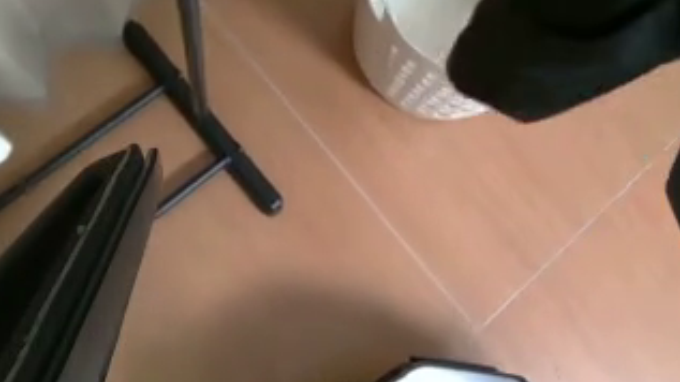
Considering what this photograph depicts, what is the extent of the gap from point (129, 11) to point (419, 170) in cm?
56.3

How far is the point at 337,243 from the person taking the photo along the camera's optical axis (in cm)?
119.5

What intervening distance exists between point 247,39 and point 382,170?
0.328m

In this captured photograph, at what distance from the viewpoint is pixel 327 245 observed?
1191mm

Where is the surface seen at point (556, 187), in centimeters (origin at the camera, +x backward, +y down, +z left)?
(-127.8, -0.8, -39.6)

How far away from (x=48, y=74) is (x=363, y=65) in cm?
52.0

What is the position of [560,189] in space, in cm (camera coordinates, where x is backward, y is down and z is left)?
(-127.9, -0.4, -40.5)

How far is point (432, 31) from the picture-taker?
1.278 meters

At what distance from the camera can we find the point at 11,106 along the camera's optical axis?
1.152 meters

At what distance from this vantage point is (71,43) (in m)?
1.182

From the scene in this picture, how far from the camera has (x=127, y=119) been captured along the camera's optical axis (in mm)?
1168

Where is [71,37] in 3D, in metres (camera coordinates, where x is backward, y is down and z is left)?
(-1.170, -0.254, 0.441)

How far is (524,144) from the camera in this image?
128.4cm

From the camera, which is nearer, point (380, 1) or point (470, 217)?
point (380, 1)

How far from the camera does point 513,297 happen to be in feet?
4.022

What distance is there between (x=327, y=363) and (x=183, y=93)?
1.653 feet

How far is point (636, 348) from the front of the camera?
1.247 m

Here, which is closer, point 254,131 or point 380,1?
point 380,1

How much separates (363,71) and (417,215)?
0.898 feet

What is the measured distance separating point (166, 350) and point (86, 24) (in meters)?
0.533
